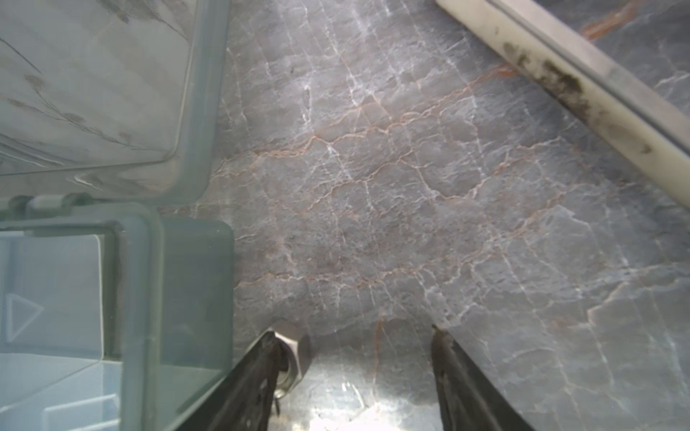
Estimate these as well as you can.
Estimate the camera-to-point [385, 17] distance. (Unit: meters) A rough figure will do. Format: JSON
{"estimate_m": 0.11}

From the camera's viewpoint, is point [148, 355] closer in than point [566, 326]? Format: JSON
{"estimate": true}

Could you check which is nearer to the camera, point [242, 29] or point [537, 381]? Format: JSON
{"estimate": "point [537, 381]"}

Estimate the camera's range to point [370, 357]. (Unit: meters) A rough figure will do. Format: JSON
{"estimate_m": 0.10}

